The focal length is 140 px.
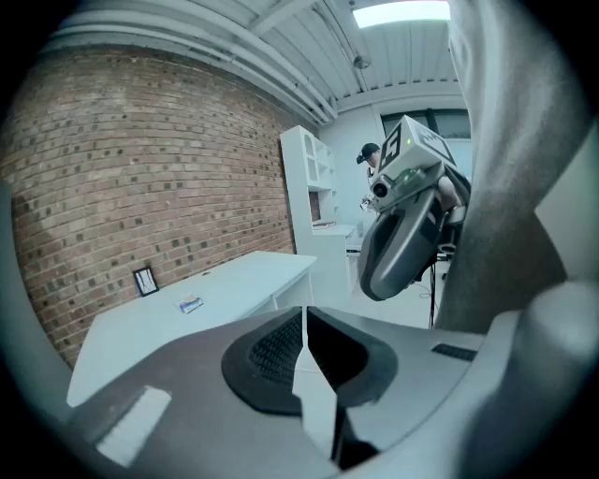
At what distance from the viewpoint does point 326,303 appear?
1545 millimetres

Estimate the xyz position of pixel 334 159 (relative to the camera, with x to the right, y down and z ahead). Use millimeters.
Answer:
(551, -1305, 2177)

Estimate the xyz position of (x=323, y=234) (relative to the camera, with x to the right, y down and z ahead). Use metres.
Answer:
(0.215, -0.025, 1.398)

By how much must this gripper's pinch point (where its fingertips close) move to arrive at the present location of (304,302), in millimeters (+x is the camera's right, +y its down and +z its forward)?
(12, 412, 833)

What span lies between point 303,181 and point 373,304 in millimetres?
1441

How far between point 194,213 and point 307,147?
1331 mm

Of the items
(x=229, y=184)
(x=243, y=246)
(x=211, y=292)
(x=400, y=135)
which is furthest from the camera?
(x=243, y=246)

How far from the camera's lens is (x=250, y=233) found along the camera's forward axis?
3.872 ft

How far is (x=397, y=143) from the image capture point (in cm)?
11.7

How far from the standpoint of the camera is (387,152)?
14.0 centimetres

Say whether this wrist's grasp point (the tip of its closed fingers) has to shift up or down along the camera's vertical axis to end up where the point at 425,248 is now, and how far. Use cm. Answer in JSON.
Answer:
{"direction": "up", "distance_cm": 4.4}

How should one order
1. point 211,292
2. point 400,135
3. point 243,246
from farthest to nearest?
point 243,246 > point 211,292 > point 400,135

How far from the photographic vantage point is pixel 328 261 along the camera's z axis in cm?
141.0

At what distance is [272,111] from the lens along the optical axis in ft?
4.39

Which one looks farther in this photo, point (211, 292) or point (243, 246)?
point (243, 246)

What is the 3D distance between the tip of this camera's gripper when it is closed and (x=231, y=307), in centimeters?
47.9

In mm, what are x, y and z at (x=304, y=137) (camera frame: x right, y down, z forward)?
(31, -1082, 1361)

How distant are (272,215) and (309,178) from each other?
537 mm

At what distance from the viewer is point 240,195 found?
3.578ft

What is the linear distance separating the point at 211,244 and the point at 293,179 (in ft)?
3.32

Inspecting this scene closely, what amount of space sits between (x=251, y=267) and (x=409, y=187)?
2.827 ft

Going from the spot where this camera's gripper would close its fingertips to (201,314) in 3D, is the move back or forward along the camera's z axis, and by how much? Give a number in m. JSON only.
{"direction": "forward", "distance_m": 0.299}

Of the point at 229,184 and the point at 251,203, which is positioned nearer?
the point at 229,184

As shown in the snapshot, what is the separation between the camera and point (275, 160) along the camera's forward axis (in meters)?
1.42

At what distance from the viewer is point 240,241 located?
1095 millimetres

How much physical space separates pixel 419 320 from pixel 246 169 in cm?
203.1

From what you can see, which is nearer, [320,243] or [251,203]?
[251,203]
